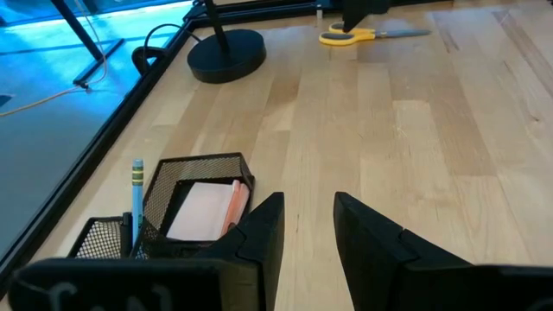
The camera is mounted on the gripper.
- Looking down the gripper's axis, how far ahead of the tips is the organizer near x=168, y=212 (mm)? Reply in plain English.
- The along-axis distance from the fingertips to the organizer near x=168, y=212 works out to 199mm.
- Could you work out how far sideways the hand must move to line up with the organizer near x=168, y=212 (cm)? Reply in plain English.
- Lining my fingers up with the organizer near x=168, y=212 takes a sideways move of 14.5cm left.
